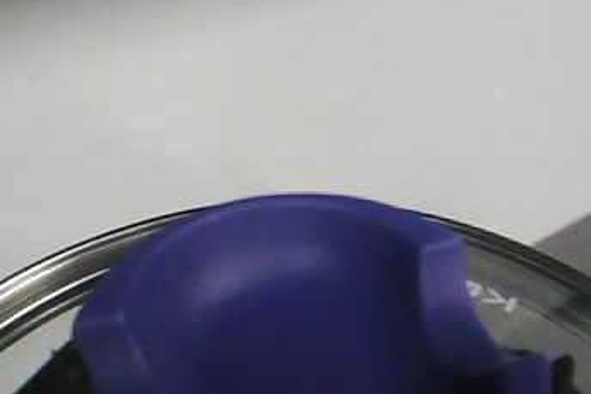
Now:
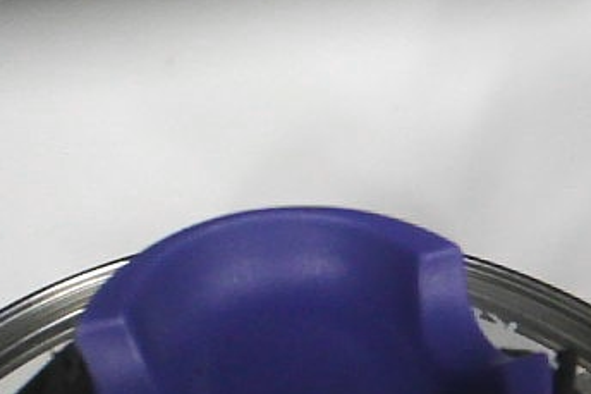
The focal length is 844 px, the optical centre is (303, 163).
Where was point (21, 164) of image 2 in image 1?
out of view
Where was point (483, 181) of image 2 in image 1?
[42, 239]
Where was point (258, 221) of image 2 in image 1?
moved
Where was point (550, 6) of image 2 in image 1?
[67, 39]
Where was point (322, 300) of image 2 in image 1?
moved
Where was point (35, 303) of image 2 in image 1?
moved
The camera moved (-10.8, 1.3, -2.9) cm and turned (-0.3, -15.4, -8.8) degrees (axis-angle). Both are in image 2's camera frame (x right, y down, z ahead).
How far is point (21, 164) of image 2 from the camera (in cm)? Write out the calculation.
Match in image 1: out of view, so can't triangulate
Depth by eye: about 34.4 cm
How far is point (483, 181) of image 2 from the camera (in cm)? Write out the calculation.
Match in image 1: (42, 239)
Lens distortion: small
Without the rotation = (42, 239) rotated by (0.3, 15.4, 8.8) degrees = (268, 209)
Shift in x = 268 - 483 = -215 px
Pixels from centre = 268 - 303 = -35 px
Depth = (focal length * move right - pixels from centre * move ahead) / shift = (844 * (-10.8) - (-35) * (-2.9)) / (-215) = (-9115.2 - 101.5) / (-215) = -9216.7 / (-215) = 42.9 cm
